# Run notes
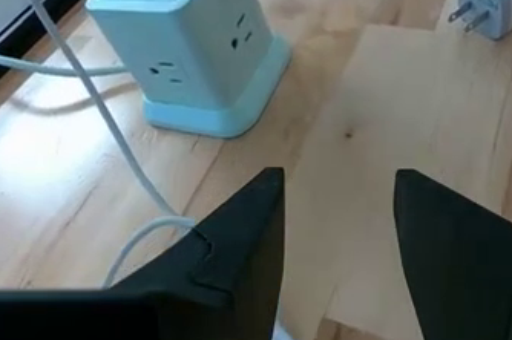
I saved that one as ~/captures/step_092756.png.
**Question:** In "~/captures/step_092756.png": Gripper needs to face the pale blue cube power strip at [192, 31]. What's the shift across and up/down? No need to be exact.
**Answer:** 6 centimetres left, 1 centimetre up

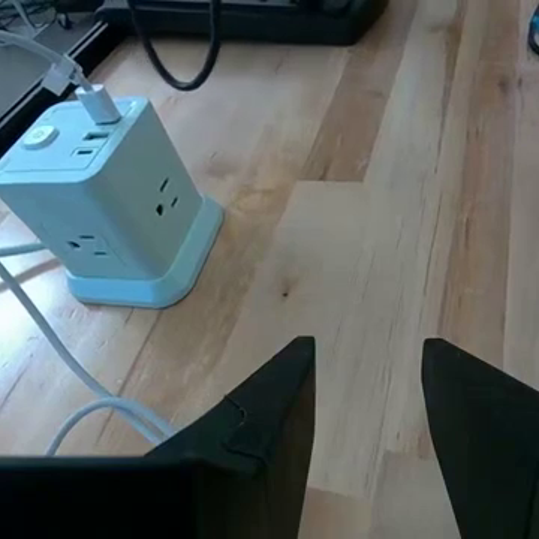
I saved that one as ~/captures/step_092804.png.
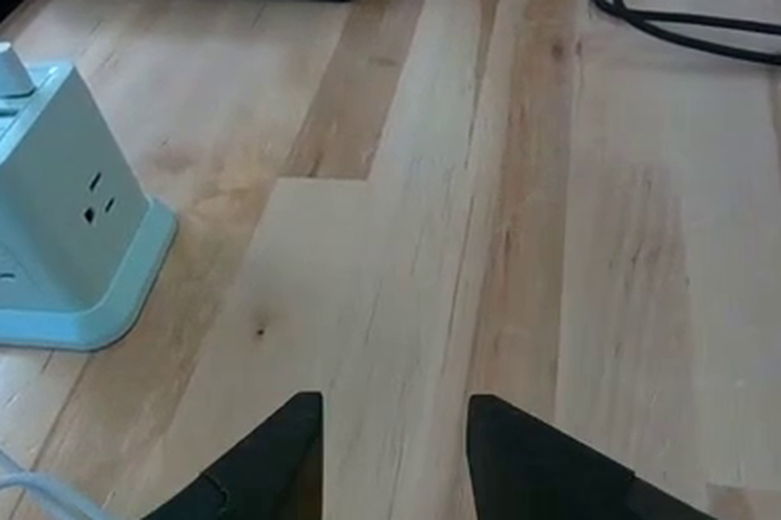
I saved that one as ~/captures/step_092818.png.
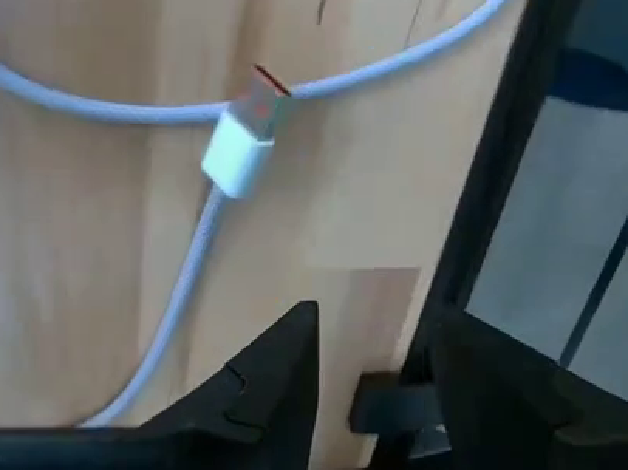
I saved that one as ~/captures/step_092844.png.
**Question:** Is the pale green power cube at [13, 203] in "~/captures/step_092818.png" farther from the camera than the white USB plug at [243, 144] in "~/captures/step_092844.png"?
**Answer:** Yes

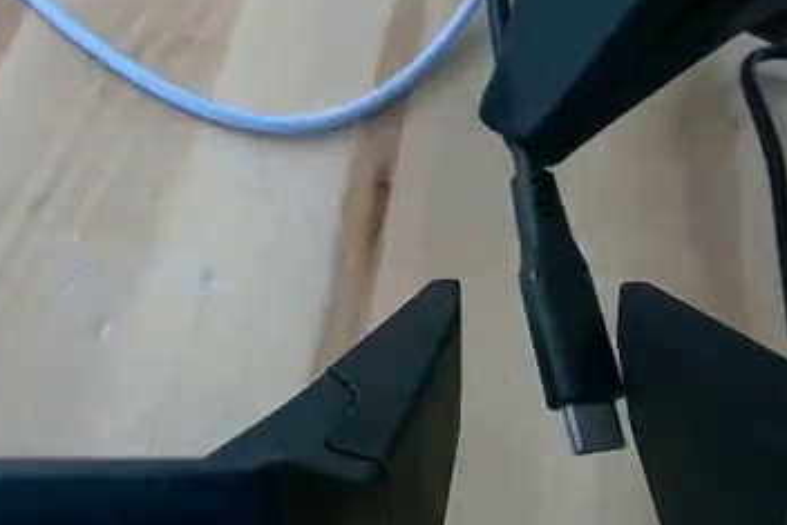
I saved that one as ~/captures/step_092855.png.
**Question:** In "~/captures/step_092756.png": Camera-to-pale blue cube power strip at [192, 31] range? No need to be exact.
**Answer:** 24 centimetres

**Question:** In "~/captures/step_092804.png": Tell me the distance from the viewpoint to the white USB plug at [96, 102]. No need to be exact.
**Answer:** 23 centimetres

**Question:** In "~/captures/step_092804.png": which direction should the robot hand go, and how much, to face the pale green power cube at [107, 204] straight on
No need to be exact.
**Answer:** 11 centimetres left, 1 centimetre up

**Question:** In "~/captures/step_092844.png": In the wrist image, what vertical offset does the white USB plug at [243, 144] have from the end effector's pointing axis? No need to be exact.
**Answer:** 3 centimetres up

